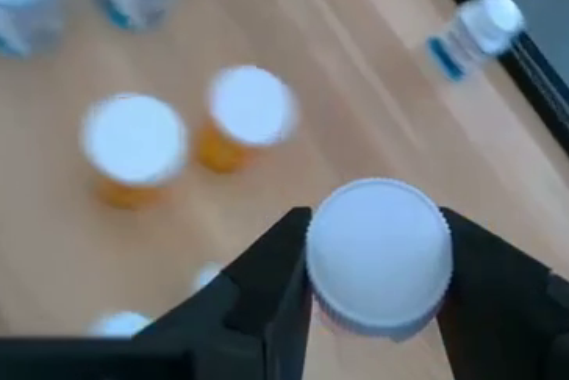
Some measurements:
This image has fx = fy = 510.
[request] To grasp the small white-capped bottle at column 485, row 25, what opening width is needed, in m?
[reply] My estimate is 0.056 metres.
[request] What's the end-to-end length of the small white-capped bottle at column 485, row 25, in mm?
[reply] About 84 millimetres.
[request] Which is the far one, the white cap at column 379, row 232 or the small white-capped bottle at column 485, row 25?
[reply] The small white-capped bottle.
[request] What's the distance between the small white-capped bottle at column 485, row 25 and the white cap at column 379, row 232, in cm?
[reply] Close to 38.6 centimetres.
